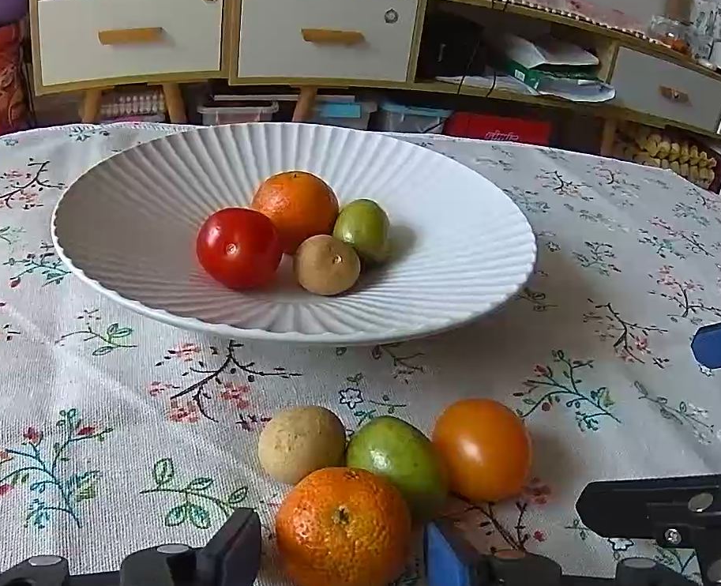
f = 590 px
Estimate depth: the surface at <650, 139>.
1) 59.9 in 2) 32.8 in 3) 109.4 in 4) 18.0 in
1)
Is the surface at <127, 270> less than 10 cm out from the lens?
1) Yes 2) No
2)
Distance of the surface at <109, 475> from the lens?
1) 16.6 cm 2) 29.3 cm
1)
